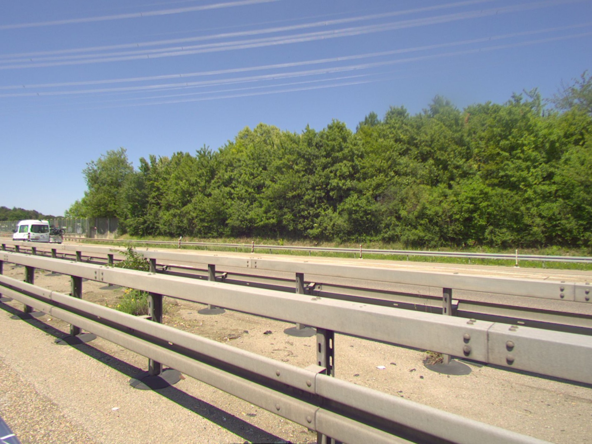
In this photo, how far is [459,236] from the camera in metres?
30.2

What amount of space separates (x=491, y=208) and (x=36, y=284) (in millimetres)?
29004

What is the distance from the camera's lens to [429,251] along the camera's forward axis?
101ft

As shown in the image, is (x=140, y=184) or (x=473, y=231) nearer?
(x=473, y=231)

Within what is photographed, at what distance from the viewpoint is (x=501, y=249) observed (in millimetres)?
28617

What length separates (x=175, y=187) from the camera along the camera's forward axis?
45658 mm

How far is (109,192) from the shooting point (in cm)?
5510

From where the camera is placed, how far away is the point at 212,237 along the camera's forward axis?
4306cm

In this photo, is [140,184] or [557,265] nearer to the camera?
[557,265]

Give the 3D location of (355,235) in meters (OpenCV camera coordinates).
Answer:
(5.37, 1.22, 34.49)

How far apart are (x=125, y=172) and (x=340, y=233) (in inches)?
1540

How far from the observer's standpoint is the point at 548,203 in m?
27.9

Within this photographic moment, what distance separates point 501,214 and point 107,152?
178ft

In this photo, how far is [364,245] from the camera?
111 ft

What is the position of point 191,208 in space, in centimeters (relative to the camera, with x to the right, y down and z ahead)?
(-1274, -157, 4426)

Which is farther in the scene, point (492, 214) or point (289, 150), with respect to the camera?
point (289, 150)

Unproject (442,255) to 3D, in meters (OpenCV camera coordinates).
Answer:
(10.13, 2.22, 26.43)

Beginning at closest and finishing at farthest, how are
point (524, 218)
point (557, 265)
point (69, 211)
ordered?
point (557, 265), point (524, 218), point (69, 211)

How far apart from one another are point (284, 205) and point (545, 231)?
21.4 meters

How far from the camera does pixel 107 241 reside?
2185 inches

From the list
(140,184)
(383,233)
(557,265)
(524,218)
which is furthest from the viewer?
(140,184)

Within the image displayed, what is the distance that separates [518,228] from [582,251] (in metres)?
3.92

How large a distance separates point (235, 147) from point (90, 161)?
24614 millimetres
